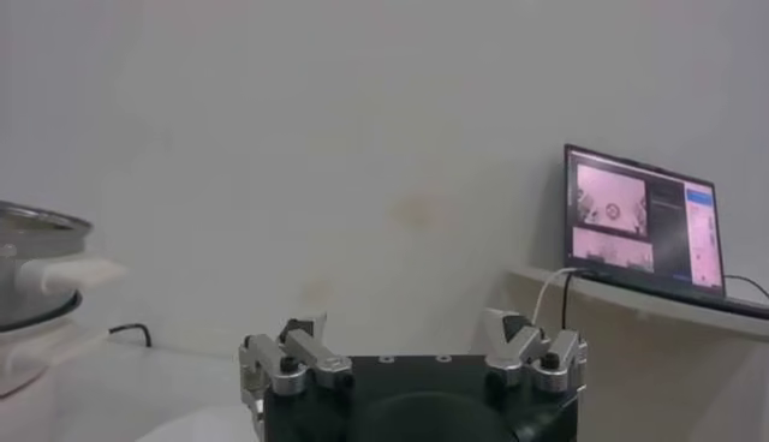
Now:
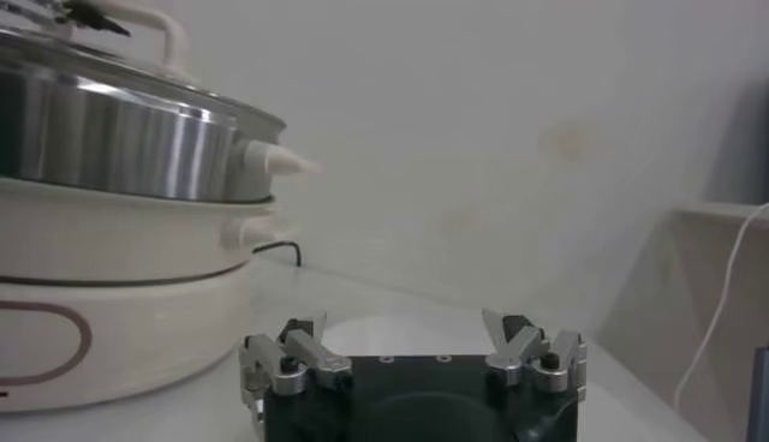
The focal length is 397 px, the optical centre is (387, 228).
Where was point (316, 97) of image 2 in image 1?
[168, 171]
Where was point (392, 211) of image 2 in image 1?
[250, 283]
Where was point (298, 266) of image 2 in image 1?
[148, 346]
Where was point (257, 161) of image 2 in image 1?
[31, 284]
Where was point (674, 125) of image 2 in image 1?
[500, 197]
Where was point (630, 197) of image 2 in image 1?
[470, 260]
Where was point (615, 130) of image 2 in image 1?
[453, 201]
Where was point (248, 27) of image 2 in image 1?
[90, 99]
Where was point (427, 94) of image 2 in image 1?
[282, 169]
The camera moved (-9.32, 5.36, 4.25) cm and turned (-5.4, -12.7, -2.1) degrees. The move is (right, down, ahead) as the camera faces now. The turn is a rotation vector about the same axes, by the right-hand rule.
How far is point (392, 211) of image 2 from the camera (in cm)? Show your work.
Match in image 1: (250, 283)
Lens distortion: small
With the camera's turn undone = (250, 283) rotated by (5.4, 12.7, 2.1) degrees = (342, 240)
Parallax in x = 342 - 392 = -50 px
Pixels from centre = 342 - 387 = -45 px
Depth = (focal length × move right - pixels from centre × move ahead) / parallax = (397 × (-9.32) - (-45) × 4.25) / (-50) = (-3700.04 - (-191.25)) / (-50) = -3508.79 / (-50) = 70.2 cm
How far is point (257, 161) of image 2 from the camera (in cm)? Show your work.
Match in image 1: (31, 284)
Lens distortion: small
With the camera's turn undone = (31, 284) rotated by (5.4, 12.7, 2.1) degrees = (166, 231)
Parallax in x = 166 - 257 = -91 px
Pixels from centre = 166 - 387 = -221 px
Depth = (focal length × move right - pixels from centre × move ahead) / parallax = (397 × (-9.32) - (-221) × 4.25) / (-91) = (-3700.04 - (-939.25)) / (-91) = -2760.79 / (-91) = 30.3 cm
